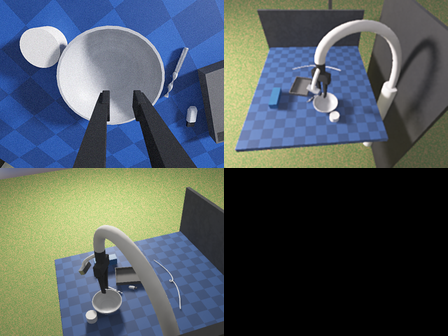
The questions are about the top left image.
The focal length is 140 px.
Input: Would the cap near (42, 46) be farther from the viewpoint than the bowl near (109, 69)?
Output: Nope
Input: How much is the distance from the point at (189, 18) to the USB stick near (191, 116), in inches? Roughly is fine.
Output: distance from the point at (189, 18) to the USB stick near (191, 116) is roughly 6 in
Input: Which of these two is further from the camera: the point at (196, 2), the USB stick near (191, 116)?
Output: Ranking the point at (196, 2) and the USB stick near (191, 116) by depth, the farther comes out as the USB stick near (191, 116).
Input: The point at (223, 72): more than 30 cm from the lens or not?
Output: Nope
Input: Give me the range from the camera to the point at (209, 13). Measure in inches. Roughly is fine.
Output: The point at (209, 13) sits 7 in from the camera.
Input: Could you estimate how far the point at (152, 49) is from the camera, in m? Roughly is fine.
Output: The camera sees the point at (152, 49) at a depth of 0.16 m.
